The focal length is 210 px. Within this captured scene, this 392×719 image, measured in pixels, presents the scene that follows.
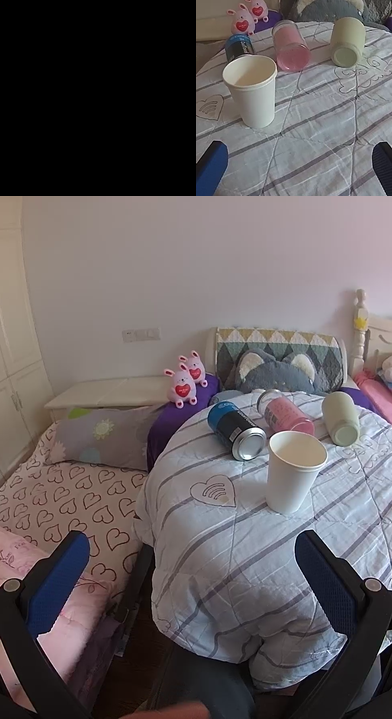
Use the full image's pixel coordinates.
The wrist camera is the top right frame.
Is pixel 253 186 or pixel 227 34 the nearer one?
pixel 253 186

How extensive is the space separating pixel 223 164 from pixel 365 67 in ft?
1.26

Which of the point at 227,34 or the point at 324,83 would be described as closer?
the point at 324,83

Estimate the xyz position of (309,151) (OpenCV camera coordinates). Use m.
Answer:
(0.021, 0.074, 0.282)

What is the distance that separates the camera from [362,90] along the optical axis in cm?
36.9

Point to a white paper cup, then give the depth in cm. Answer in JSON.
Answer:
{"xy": [254, 91], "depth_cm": 26.4}

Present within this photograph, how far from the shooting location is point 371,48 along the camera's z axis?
18.93 inches

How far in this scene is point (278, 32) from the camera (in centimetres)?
45.2

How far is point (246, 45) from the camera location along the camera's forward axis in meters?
0.42

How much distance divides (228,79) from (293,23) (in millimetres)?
272

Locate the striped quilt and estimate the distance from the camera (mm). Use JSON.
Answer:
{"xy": [337, 121], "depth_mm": 317}

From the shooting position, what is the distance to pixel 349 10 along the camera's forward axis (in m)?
1.01

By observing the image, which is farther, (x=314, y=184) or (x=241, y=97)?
(x=241, y=97)

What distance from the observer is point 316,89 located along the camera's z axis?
0.38m

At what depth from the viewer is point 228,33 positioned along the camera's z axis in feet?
4.26

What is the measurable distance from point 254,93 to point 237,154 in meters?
0.09

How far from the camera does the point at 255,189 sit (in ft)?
0.81

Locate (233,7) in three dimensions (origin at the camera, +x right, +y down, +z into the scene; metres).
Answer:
(-0.498, -0.723, 1.537)

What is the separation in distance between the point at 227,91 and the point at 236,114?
0.233ft
